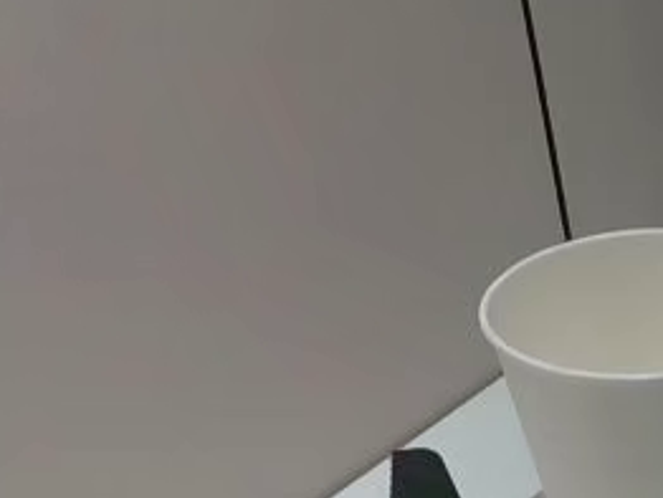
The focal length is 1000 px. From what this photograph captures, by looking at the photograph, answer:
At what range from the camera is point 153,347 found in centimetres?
36.8

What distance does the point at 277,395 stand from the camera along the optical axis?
1.345ft

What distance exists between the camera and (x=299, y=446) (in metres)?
0.42

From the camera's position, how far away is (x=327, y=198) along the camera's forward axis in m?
0.41

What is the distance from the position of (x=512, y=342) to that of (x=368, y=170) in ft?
0.40

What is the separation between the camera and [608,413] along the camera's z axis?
29.1 centimetres

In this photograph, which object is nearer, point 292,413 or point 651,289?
point 651,289

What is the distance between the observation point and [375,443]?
0.45m

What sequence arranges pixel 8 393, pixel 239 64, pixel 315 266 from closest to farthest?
pixel 8 393 < pixel 239 64 < pixel 315 266

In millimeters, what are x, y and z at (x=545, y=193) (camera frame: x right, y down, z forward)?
(99, -27, 497)

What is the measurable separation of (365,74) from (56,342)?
16.8cm

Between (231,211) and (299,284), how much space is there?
46 mm

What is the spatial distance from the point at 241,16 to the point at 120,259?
0.10 meters

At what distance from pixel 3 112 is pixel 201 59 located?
80 millimetres

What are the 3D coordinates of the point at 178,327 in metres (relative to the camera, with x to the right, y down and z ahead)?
(-0.058, 0.029, 0.374)

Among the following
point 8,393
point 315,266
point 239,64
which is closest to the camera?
point 8,393

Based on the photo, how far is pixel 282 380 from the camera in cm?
41.0

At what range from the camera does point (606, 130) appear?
0.52 m

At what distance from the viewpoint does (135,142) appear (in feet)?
1.15

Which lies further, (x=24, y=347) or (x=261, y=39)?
(x=261, y=39)

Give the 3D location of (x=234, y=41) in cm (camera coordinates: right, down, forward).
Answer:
(-3.6, -7.8, 37.1)

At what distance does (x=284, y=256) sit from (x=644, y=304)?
0.13 meters

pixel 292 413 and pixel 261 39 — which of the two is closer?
pixel 261 39
